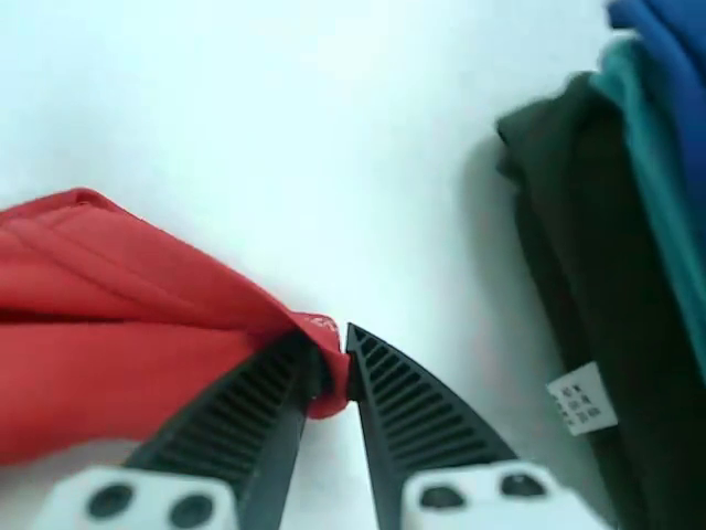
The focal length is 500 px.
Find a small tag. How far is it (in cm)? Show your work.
Location: (579, 394)
Edge pixels: (570, 373), (592, 429)
Apparent span = √((592 − 570)² + (429 − 373)²) = 60 px
True span ≈ 1.4 cm
Distance from the camera = focal length × true span / apparent span = 500 × 1.4 / 60 = 11.7 cm
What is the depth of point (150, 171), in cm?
14.7
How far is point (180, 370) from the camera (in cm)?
13.5
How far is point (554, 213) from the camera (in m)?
0.116
